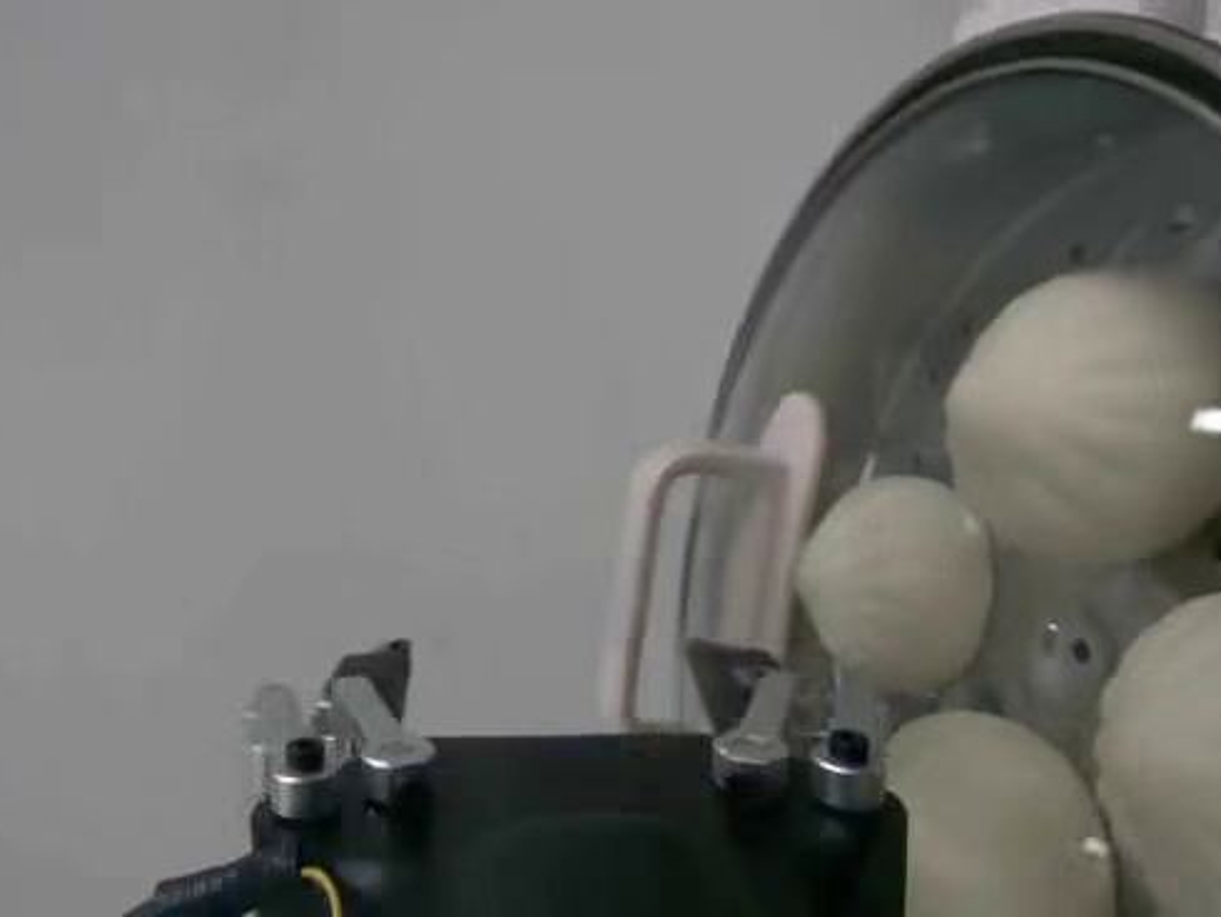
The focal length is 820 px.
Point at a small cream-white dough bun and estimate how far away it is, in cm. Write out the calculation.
Position in the image: (1090, 472)
Edges: (1105, 272), (1105, 559)
Span in the image = 559 − 272 = 287 px
Real span ≈ 7.1 cm
Depth = focal length × real span / span in the image = 820 × 7.1 / 287 = 20.3 cm
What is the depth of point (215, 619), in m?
0.51
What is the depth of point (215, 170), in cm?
49.7
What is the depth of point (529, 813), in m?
0.15
